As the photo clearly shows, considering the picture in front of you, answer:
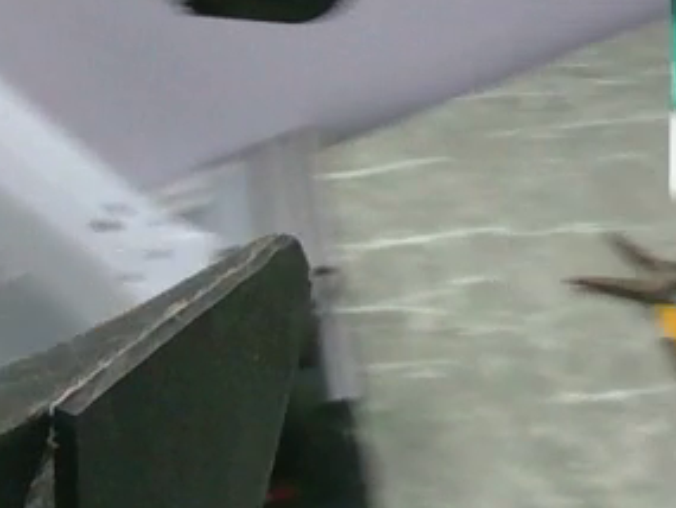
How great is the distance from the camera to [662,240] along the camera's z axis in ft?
2.150

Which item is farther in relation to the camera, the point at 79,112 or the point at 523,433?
the point at 79,112

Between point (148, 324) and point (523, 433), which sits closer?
point (148, 324)

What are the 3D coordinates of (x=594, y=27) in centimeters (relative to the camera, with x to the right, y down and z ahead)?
(20.9, -18.6, 82.0)

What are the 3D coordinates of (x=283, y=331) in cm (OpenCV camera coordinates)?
(-0.7, 1.0, 15.1)

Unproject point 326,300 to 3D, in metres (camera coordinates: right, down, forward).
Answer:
(-0.005, 0.031, 0.741)

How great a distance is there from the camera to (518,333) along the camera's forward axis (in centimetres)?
65.8

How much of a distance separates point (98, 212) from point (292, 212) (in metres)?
0.302

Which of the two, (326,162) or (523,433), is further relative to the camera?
(326,162)

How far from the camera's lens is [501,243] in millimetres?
715

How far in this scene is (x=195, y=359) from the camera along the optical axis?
11.9 cm

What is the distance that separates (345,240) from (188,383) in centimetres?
66.1

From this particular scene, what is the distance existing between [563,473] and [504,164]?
0.859 ft

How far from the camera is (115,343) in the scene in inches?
4.49

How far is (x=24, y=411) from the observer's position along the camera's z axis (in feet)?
0.319

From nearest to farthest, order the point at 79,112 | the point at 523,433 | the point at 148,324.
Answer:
1. the point at 148,324
2. the point at 523,433
3. the point at 79,112

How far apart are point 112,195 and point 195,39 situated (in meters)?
0.303

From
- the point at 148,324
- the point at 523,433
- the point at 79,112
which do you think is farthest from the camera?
the point at 79,112

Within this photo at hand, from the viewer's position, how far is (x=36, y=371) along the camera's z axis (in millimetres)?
110

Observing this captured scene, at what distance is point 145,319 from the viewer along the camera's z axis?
12.3 centimetres

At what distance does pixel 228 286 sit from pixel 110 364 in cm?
2.6

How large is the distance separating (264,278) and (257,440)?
0.020 m

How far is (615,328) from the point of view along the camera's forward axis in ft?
2.068
